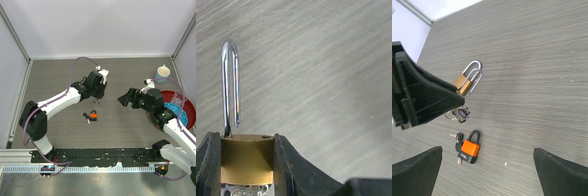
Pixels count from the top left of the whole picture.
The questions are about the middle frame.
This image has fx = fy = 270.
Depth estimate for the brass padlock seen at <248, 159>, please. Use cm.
Its depth is about 13.1 cm.
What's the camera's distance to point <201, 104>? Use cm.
That's 25.0 cm.
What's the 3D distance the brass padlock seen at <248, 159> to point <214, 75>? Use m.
Roughly 0.141 m in a straight line.
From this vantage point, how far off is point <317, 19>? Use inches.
Around 10.4 in.
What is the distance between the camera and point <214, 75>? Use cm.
Close to 25.0 cm.
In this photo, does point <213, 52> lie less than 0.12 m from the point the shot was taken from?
No
